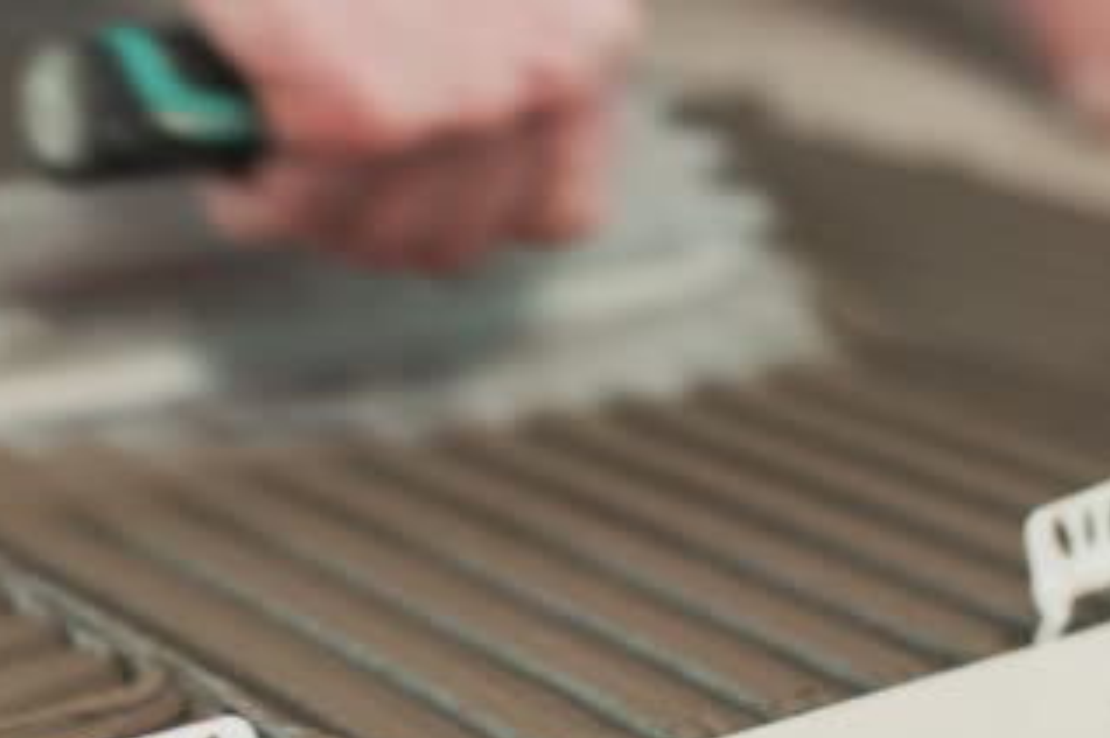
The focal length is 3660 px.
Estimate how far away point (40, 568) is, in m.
0.798
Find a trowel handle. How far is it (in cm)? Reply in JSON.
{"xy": [138, 106], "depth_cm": 86.3}
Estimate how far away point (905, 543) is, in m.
0.793
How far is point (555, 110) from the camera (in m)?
0.882
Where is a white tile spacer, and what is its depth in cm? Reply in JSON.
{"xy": [1094, 550], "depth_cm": 70.2}
